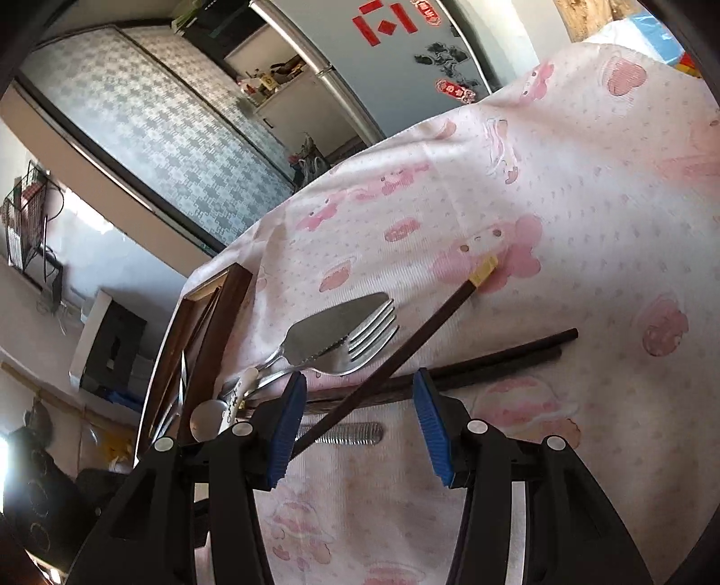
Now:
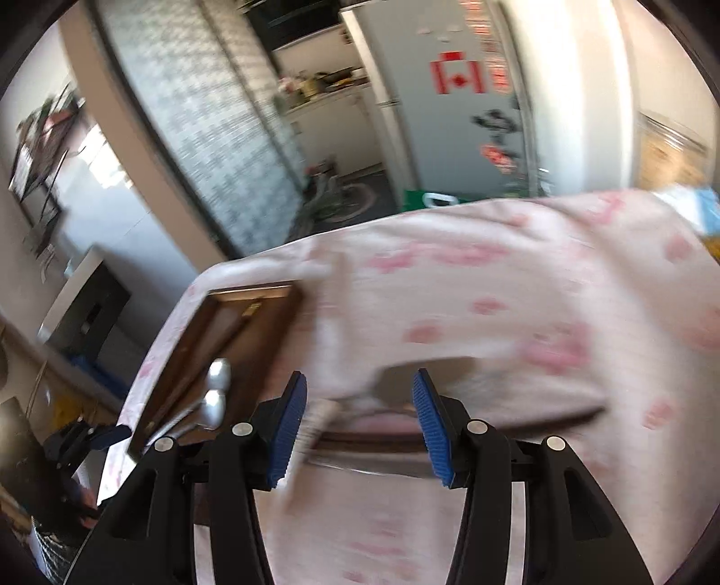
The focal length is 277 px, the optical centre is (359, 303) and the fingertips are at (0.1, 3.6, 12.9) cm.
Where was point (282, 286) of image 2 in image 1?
[227, 271]
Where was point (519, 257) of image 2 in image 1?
[443, 167]
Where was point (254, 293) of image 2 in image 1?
[212, 286]
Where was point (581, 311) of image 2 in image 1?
[516, 202]
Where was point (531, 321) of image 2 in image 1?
[451, 232]
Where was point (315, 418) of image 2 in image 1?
[239, 387]
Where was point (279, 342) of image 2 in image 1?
[232, 323]
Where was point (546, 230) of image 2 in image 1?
[471, 127]
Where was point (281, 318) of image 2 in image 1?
[226, 300]
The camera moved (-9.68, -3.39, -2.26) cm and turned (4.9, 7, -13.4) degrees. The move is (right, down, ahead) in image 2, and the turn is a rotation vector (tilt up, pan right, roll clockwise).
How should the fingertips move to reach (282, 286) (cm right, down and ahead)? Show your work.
In image 1: (227, 271)
Lens distortion: too large to triangulate
Depth ≈ 31.4 cm
Right of the camera ≈ -9.0 cm
Down from the camera ≈ -2.0 cm
Offset = (right, down, depth) − fingertips = (-9.0, -2.0, 31.4) − (0.1, 3.6, 12.9) = (-9.1, -5.6, 18.5) cm
Would closing now pinch that exact spot? no
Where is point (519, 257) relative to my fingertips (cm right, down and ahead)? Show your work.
In image 1: (443, 167)
Lens distortion: too large to triangulate
Depth ≈ 24.9 cm
Right of the camera ≈ 16.5 cm
Down from the camera ≈ -4.7 cm
Offset = (right, down, depth) − fingertips = (16.5, -4.7, 24.9) − (0.1, 3.6, 12.9) = (16.4, -8.3, 12.0) cm
Would closing now pinch that exact spot? no
